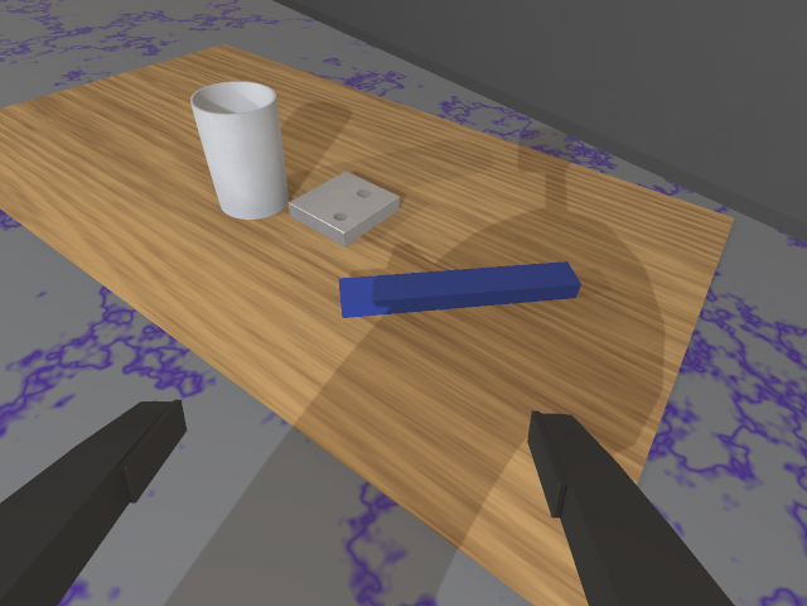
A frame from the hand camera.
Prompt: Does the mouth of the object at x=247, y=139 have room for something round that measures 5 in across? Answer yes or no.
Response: No

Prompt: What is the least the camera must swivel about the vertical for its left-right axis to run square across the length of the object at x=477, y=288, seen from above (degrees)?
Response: 78

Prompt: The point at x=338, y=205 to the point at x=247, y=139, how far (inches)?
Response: 3

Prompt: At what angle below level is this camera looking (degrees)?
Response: 45

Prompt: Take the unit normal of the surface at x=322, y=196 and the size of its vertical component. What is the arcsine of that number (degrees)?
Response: 90

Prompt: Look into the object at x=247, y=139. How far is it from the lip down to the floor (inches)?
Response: 3

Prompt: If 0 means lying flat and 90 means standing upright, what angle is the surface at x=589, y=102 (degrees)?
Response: 90

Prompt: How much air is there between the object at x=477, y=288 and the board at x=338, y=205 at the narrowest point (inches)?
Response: 2

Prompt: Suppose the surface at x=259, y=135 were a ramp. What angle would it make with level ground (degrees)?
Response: 89

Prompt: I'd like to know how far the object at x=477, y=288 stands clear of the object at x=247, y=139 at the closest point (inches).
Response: 4

